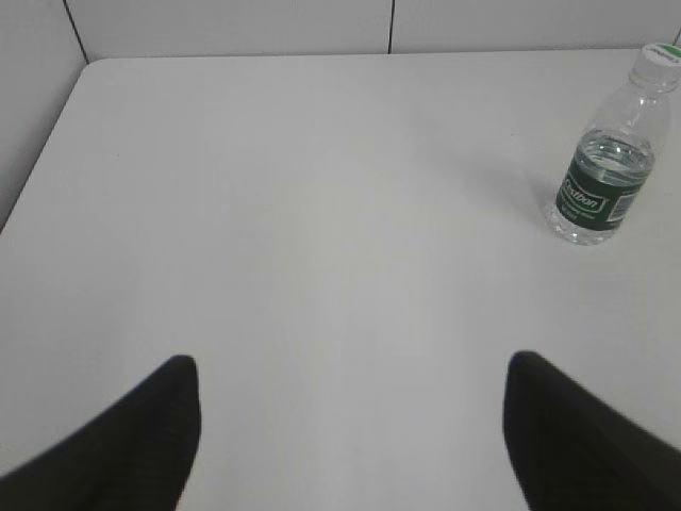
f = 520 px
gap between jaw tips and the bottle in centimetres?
The gap between the jaw tips and the bottle is about 38.3cm.
